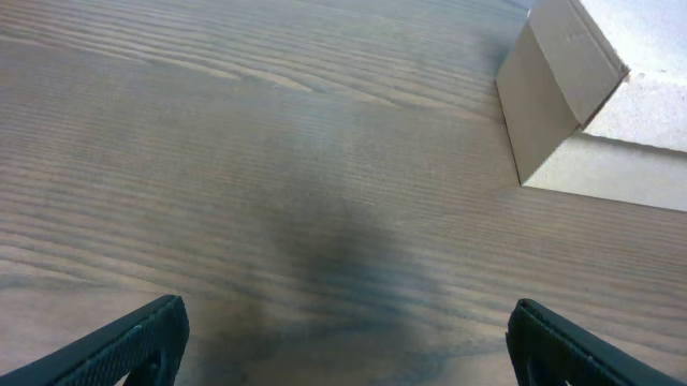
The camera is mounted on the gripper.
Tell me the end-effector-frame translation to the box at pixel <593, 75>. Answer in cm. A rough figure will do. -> It's 14 cm right, 5 cm up and 14 cm forward in the gripper's frame.
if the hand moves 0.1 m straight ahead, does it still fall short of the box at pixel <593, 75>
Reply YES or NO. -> YES
